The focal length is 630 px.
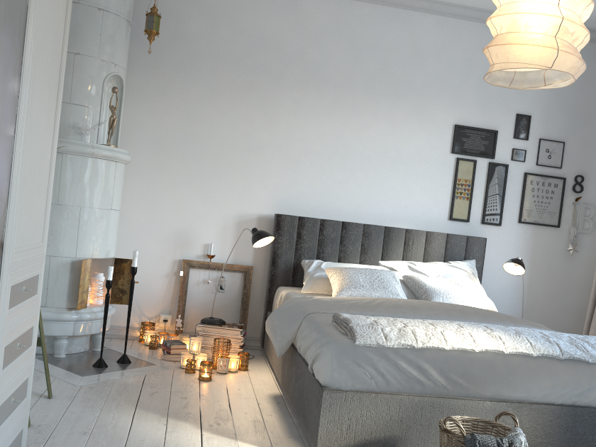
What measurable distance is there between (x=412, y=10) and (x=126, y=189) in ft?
8.52

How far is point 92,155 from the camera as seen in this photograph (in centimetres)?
388

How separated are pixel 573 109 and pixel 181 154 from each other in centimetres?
321

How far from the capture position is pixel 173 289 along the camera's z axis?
15.5ft

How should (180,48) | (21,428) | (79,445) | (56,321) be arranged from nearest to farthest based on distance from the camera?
1. (21,428)
2. (79,445)
3. (56,321)
4. (180,48)

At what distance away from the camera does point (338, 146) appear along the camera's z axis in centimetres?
489

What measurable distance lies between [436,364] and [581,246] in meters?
3.10

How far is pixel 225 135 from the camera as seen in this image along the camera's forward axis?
474cm

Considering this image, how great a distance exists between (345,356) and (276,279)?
2.02 meters

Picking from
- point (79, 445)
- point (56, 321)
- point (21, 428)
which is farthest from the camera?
point (56, 321)

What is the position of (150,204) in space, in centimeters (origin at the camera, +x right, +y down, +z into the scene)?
(-109, -14, 467)

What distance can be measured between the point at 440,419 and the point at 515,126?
10.2 ft

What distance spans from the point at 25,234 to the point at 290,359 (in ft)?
6.00

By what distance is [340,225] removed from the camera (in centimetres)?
474

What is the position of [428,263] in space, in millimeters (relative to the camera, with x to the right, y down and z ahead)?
(983, 303, 4738)

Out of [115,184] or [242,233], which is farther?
[242,233]

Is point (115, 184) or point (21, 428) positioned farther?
point (115, 184)

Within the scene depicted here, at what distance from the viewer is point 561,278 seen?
522 centimetres

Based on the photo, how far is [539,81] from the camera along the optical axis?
228cm

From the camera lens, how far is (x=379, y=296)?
4.04m

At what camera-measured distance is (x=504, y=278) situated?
16.9 ft

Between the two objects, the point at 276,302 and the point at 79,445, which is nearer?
the point at 79,445

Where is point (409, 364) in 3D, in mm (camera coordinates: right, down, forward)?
(481, 610, 2711)
